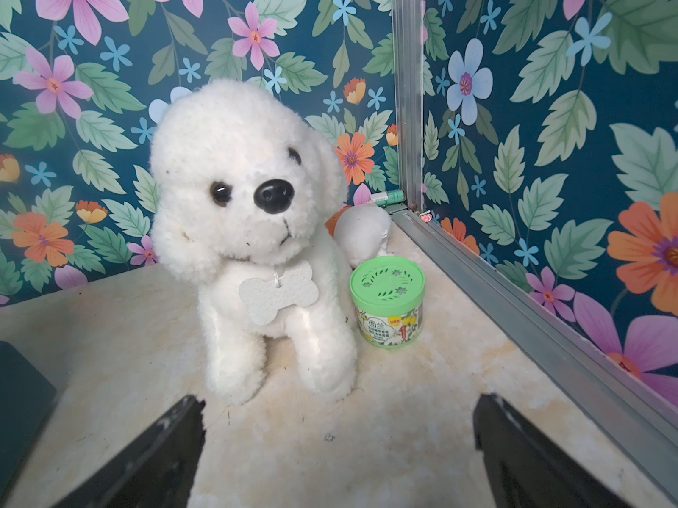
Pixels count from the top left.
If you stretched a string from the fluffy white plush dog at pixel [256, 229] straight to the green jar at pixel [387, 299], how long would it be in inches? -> Roughly 5.0 in.
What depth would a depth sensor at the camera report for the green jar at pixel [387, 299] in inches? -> It's roughly 9.4 in from the lens.
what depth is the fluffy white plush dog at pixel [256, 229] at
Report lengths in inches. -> That's 6.3 in.
